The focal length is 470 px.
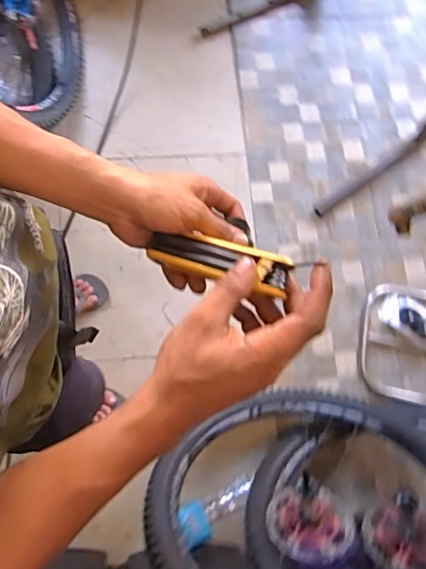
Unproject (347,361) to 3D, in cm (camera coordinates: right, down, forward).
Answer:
(38.9, 20.4, 153.3)

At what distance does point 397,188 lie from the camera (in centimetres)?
159.1

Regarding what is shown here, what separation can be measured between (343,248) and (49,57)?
1107 millimetres

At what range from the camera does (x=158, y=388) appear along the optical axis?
36.2cm

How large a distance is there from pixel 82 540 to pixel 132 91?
1.312 meters

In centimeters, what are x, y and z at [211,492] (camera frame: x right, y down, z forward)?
(-1.6, 51.8, 138.6)

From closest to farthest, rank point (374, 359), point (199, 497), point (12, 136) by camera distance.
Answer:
1. point (12, 136)
2. point (199, 497)
3. point (374, 359)

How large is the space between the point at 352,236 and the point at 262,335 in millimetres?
1268

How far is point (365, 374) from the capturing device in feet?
4.998

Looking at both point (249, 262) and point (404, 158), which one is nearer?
point (249, 262)

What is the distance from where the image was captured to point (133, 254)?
1.377m

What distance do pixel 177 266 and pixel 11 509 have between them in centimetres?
21.8

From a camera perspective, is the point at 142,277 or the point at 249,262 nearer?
the point at 249,262

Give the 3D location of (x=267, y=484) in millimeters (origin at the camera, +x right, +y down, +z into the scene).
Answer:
(121, 458, 1289)

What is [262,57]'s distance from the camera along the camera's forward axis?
1523 mm

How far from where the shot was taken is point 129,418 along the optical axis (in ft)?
1.190

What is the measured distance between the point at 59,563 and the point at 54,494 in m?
1.090

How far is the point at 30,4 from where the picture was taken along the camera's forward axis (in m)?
1.123

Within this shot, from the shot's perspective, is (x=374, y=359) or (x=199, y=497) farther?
(x=374, y=359)

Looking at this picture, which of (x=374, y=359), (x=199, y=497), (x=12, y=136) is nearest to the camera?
(x=12, y=136)

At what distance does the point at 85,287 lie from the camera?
4.517 ft

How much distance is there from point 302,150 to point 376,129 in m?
0.287

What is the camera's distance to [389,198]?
1581 mm
